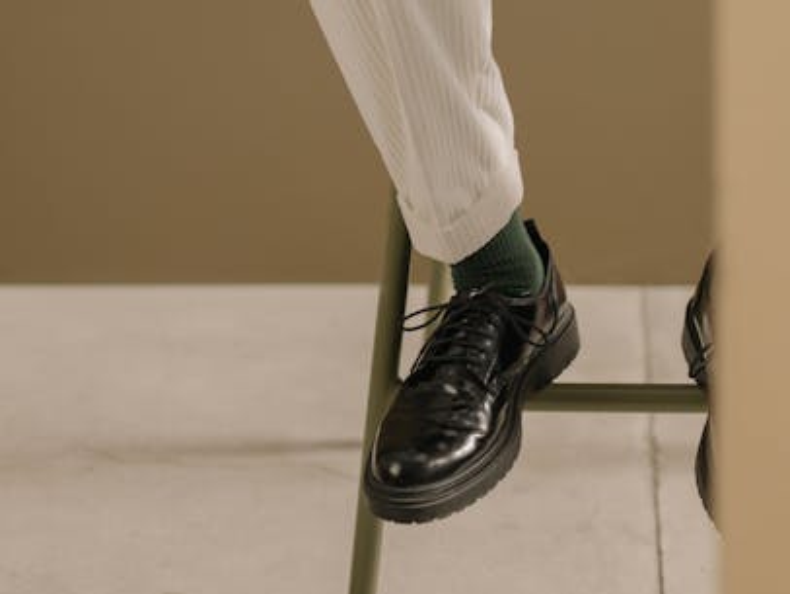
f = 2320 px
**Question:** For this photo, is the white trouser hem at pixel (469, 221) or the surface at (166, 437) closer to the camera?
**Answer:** the white trouser hem at pixel (469, 221)

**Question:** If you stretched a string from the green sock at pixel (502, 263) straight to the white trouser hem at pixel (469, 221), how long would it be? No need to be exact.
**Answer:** 9 cm

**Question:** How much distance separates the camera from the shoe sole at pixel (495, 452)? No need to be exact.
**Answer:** 192 cm

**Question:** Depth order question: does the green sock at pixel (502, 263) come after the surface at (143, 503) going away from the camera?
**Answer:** no

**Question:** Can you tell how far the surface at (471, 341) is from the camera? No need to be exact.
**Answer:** 197 cm

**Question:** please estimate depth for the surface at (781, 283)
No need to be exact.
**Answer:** 95 cm

